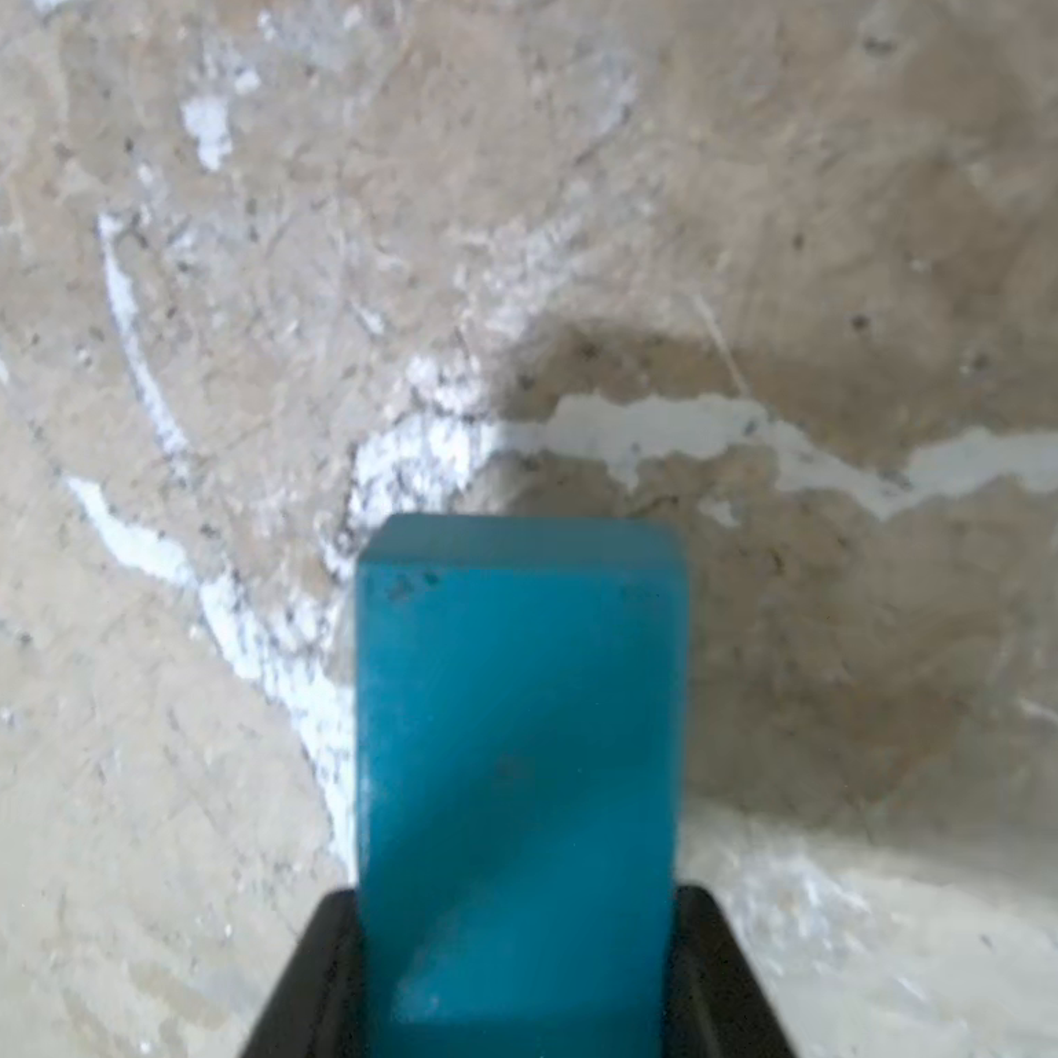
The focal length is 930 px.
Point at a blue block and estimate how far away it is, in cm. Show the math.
Position in the image: (517, 618)
Endpoints: (359, 878), (673, 878)
Size in pixels = 673 − 359 = 314 px
Actual size ≈ 2.8 cm
Depth = focal length × actual size ÷ size in pixels = 930 × 2.8 ÷ 314 = 8.3 cm
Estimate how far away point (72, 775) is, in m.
0.15
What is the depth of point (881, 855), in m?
0.11
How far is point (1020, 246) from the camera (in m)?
0.08
